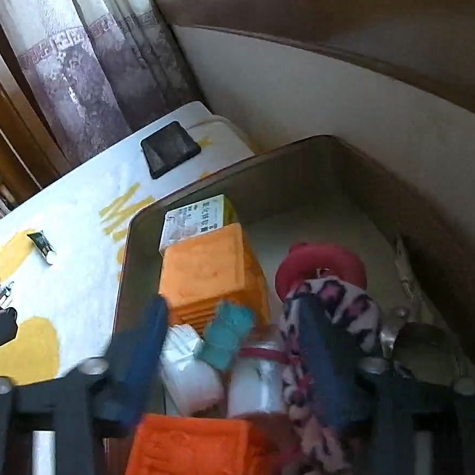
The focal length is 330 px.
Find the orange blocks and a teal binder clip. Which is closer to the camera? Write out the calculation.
Orange blocks: pixel (212, 276), depth ≈ 18.2 cm
Teal binder clip: pixel (226, 333), depth ≈ 14.7 cm
Depths: 14.7 < 18.2
Answer: teal binder clip
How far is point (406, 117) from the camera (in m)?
0.142
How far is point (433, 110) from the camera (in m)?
0.120
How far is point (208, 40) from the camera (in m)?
0.473
